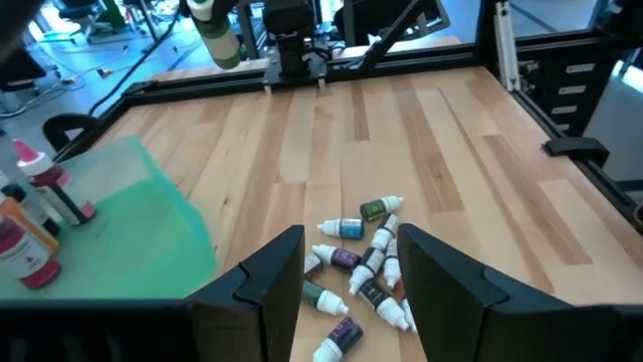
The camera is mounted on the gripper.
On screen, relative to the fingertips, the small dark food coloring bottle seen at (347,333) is lower.
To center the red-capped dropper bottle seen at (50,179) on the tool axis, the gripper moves 32.4 centimetres left and 6.6 centimetres down.
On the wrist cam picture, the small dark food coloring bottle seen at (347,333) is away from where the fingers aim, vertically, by 13.7 centimetres down.
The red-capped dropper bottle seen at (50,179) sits 41.5 centimetres from the gripper's fingertips.
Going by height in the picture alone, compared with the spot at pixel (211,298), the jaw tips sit higher.
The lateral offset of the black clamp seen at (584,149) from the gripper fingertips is 29.9 centimetres right.
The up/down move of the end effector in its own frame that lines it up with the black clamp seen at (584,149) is 3.7 centimetres down.
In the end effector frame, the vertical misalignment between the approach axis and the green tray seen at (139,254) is 14.1 centimetres down.
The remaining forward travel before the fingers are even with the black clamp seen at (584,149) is 27.9 centimetres.
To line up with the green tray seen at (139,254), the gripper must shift left.
